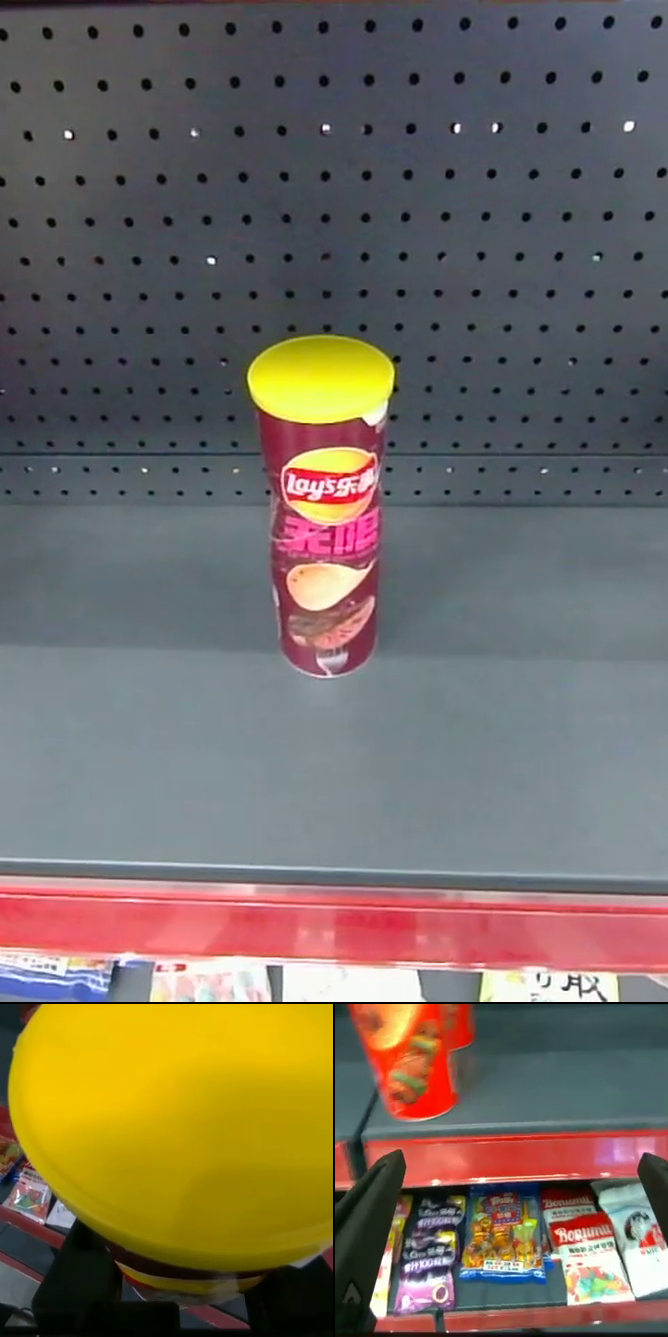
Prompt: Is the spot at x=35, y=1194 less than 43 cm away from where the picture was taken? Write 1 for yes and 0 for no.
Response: 0

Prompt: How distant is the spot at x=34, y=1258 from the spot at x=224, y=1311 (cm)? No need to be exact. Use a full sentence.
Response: From the spot at x=224, y=1311 to the spot at x=34, y=1258 it is 74 cm.

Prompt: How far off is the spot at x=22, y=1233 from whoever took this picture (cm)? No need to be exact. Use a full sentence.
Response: Measured from the camera, the spot at x=22, y=1233 is 112 cm away.

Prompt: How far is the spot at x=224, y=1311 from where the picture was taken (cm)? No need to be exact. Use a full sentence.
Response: The distance from the camera to the spot at x=224, y=1311 is 63 cm.

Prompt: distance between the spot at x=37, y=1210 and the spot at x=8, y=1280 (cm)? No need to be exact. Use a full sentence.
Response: The vector from the spot at x=37, y=1210 to the spot at x=8, y=1280 has a length of 56 cm.

